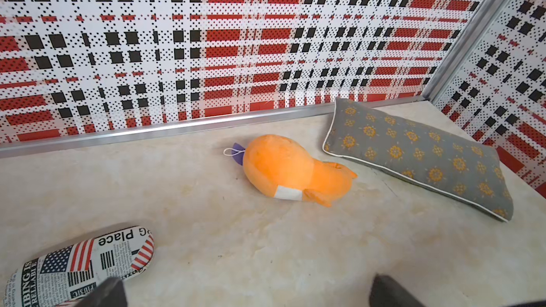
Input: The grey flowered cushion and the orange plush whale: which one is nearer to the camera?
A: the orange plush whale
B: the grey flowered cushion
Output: A
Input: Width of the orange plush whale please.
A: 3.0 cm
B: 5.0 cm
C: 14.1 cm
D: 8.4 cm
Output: D
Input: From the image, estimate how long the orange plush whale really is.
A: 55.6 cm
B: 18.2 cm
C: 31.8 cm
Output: B
